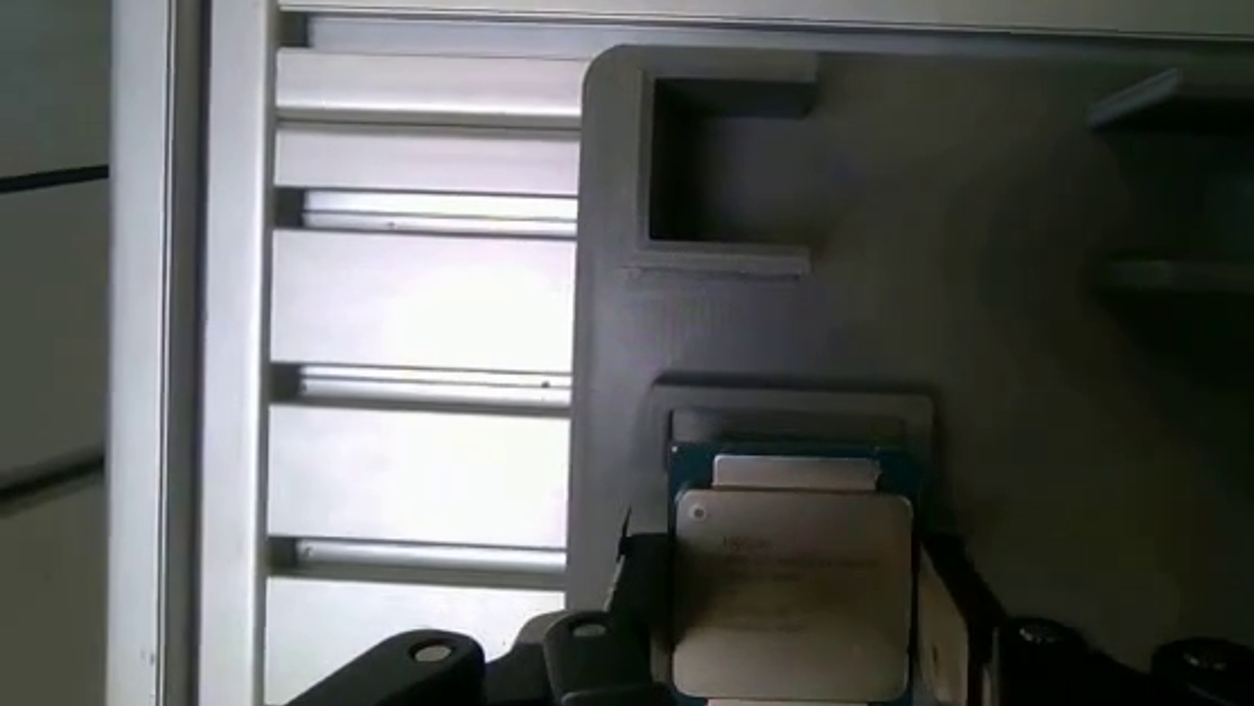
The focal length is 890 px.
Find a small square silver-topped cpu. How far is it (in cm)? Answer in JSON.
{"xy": [795, 578], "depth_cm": 15.7}
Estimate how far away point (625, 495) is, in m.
0.191
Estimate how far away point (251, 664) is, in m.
0.203
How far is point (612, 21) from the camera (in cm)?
19.5
